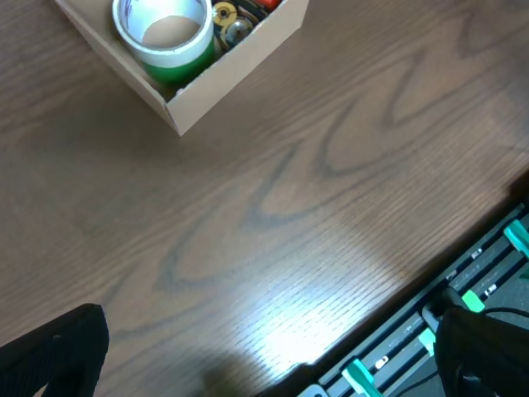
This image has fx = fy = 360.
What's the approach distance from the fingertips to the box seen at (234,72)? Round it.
31cm
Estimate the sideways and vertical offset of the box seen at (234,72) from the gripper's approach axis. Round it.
Left: 4cm and up: 3cm
